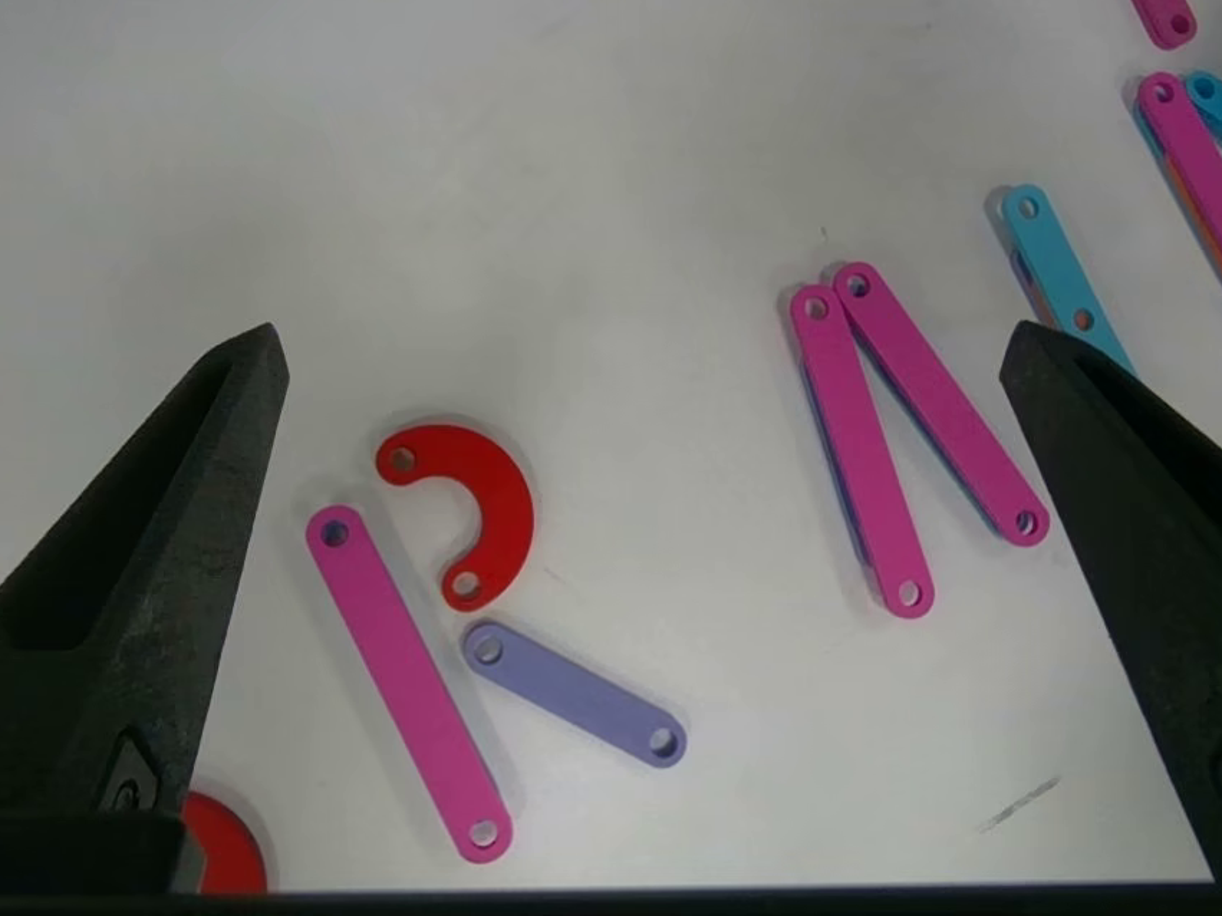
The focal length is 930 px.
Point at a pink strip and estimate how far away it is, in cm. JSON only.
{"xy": [355, 573], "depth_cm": 31.5}
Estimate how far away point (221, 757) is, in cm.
31.2
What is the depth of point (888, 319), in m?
0.357
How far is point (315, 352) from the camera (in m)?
0.334
